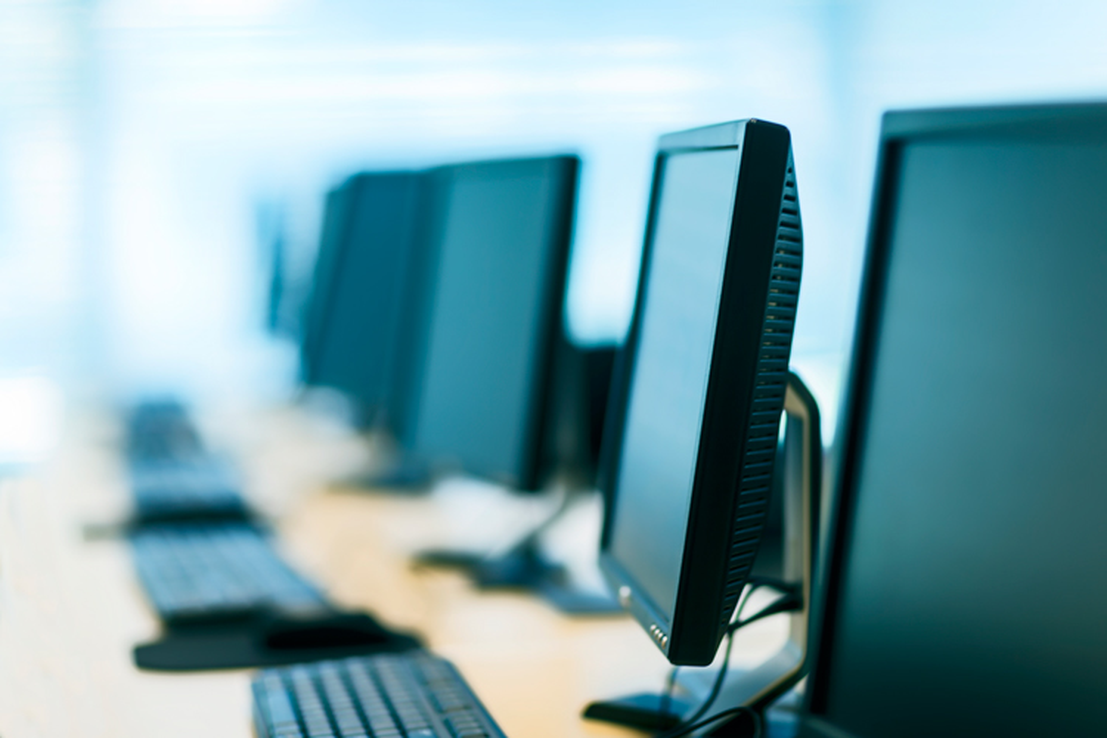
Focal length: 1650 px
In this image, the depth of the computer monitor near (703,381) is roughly 102.9 centimetres.
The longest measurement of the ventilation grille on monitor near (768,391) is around 29.0 centimetres.
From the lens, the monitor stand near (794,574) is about 113.8 centimetres away.
